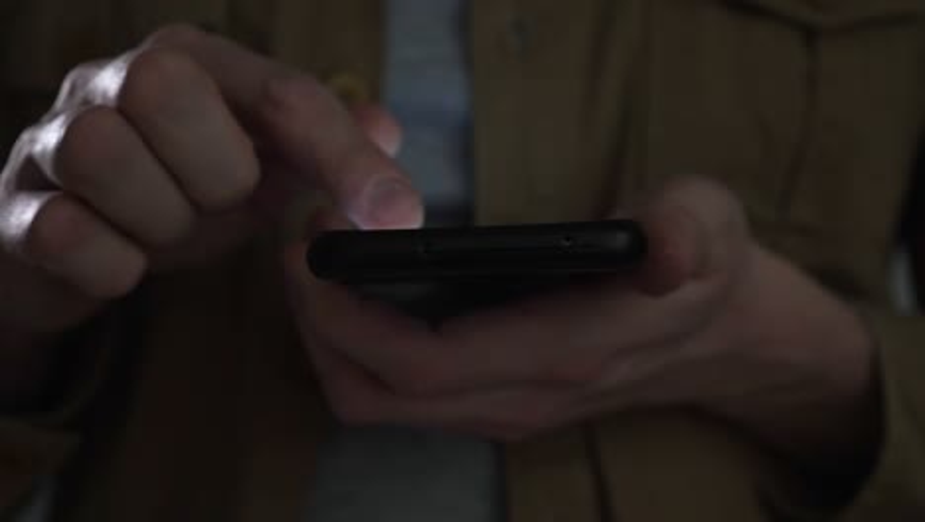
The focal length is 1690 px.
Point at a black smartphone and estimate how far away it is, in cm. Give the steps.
Pixel: (473, 263)
Endpoints: (315, 271), (643, 252)
Apparent span = √((643 − 315)² + (271 − 252)²) = 329 px
Real span ≈ 7.3 cm
Distance = focal length × real span / apparent span = 1690 × 7.3 / 329 = 37.5 cm
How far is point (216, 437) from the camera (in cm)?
49.9
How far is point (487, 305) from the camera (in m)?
0.453
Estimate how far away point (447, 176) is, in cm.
50.8
